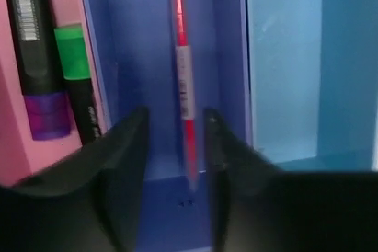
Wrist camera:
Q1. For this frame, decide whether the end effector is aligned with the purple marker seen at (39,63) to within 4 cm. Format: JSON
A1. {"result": false}

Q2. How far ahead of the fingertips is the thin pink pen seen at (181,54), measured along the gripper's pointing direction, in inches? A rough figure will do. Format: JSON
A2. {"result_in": 3}

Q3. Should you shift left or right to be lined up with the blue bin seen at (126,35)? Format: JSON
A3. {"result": "left"}

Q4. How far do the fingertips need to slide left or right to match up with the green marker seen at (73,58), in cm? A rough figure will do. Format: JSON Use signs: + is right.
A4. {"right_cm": -6}

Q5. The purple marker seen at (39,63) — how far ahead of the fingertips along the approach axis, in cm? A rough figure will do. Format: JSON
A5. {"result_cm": 6}

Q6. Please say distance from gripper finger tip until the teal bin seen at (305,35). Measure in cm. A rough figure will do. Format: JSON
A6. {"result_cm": 14}

